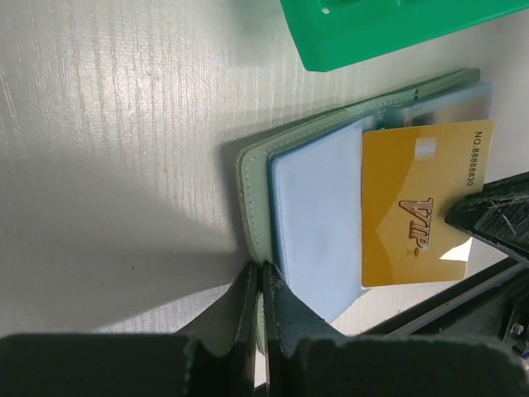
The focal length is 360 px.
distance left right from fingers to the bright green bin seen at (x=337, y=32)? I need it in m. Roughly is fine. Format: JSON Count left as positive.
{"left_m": -0.02}

